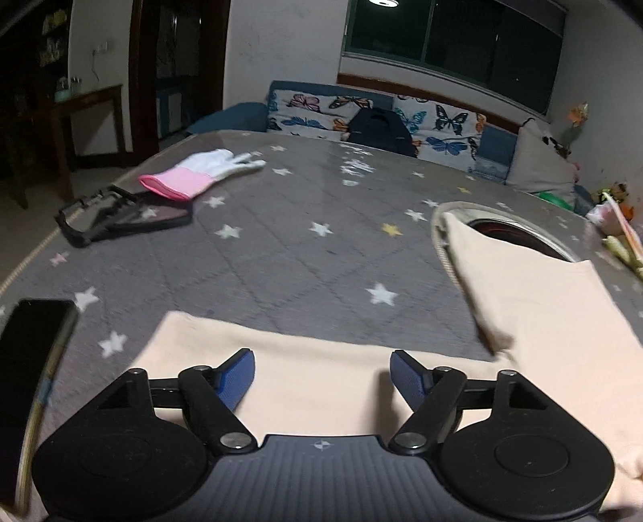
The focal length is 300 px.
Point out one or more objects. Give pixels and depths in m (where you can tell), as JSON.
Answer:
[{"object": "dark phone", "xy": [32, 361]}, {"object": "pink-cuffed glove", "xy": [197, 173], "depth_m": 0.326}]

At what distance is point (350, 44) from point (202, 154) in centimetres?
253.1

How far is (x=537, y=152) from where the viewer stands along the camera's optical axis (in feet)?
5.056

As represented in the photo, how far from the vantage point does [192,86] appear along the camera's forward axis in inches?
107.72

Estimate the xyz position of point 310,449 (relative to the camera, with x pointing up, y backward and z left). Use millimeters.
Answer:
(-37, -58, 3)

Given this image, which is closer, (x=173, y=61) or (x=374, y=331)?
(x=374, y=331)

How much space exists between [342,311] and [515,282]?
19.5 cm

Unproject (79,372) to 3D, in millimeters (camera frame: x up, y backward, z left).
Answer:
(-59, -137, 157)

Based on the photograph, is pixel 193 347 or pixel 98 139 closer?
pixel 193 347

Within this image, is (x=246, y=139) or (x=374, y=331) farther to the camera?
(x=246, y=139)

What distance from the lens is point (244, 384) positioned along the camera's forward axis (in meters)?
0.123

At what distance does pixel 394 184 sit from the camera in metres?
0.417

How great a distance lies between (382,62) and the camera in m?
1.914

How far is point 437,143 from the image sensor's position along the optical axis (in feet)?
5.202

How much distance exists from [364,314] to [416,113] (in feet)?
5.853

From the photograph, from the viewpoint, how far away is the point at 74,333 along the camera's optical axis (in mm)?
157

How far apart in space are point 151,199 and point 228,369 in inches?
11.19

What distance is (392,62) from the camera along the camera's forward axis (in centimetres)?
191.3
